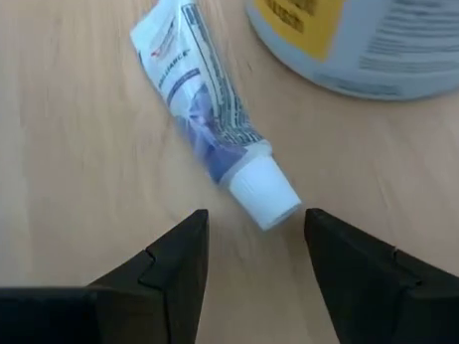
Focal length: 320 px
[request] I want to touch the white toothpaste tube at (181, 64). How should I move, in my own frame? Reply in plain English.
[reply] 27mm left, 50mm up and 26mm forward.
